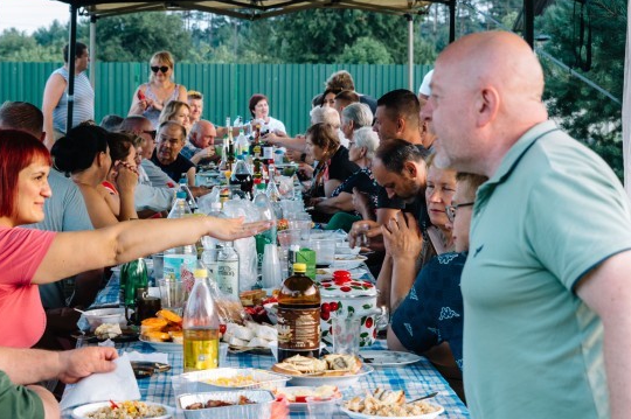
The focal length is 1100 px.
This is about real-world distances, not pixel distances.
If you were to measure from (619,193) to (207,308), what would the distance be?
1.34 meters

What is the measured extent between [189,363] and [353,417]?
60 centimetres

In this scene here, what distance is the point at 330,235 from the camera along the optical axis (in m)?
5.69

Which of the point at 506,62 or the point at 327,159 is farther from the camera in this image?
the point at 327,159

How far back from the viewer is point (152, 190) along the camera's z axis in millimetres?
7170

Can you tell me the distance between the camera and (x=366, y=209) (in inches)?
246

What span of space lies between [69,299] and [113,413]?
342 centimetres

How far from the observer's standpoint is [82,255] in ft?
10.6

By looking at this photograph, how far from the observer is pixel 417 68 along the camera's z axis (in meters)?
23.8

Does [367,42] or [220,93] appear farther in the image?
[367,42]

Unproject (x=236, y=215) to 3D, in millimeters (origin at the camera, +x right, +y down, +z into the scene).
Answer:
(-375, 28, 5221)

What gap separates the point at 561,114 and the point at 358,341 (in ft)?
19.4

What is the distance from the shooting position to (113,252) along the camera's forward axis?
3273 mm

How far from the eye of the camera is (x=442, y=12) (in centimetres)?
4293

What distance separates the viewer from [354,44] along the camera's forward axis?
3180 cm

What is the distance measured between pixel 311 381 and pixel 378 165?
271 cm

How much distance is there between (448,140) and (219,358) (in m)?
1.31

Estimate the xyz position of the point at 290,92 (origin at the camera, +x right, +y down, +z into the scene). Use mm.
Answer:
(-512, -2370, 22328)

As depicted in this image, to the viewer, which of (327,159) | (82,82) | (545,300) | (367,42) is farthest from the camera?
(367,42)

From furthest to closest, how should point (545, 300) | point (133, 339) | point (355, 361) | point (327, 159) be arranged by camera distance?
1. point (327, 159)
2. point (133, 339)
3. point (355, 361)
4. point (545, 300)

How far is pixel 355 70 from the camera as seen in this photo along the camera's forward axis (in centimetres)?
2211

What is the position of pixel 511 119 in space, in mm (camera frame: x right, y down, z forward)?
(339, -156, 1941)

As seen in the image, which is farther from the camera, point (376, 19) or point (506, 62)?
point (376, 19)
